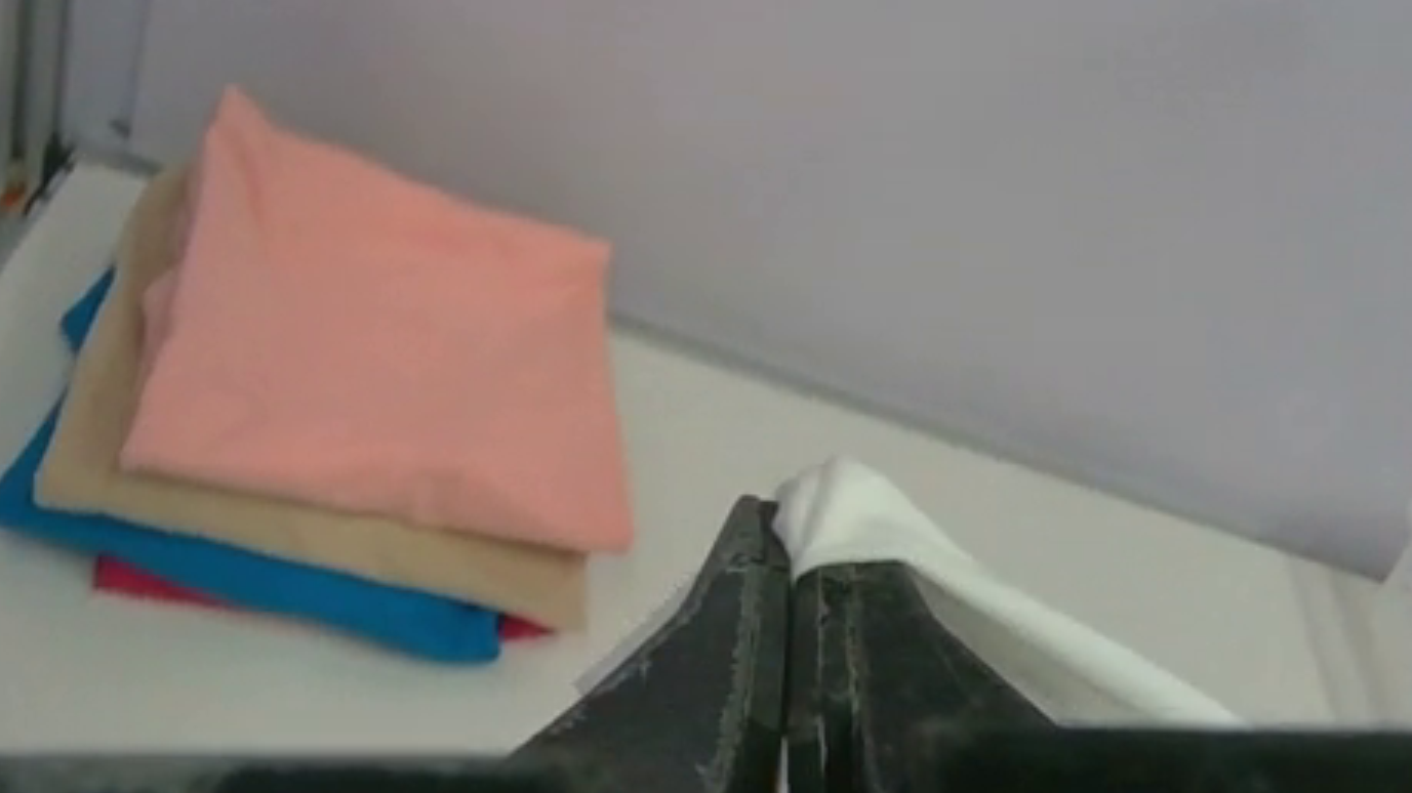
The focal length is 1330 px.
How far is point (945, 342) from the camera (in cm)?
92.7
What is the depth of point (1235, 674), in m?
0.917
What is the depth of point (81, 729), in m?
0.567
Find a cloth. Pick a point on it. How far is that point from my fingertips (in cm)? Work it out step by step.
Where the fingertips would meet: at (807, 532), depth ≈ 14.9 cm
Cloth: at (370, 318), depth ≈ 64.8 cm
Forward = object depth − fingertip depth = 64.8 − 14.9 = 49.9 cm
Right of the fingertips ≈ -22.4 cm
Down from the fingertips ≈ -4.3 cm
Total distance = √(forward² + right² + down²) = √(49.9² + (-22.4)² + (-4.3)²) = 54.9 cm
